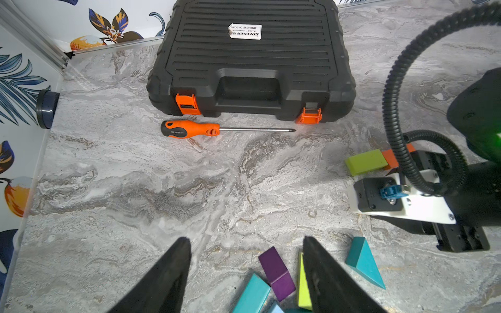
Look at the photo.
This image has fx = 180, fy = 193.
true width of the purple block at (276, 268) (meters): 0.03
farther of the orange-handled screwdriver at (195, 129) and the purple block at (276, 268): orange-handled screwdriver
direct distance the purple block at (276, 268)–the orange-handled screwdriver at (195, 129) (meters): 0.25
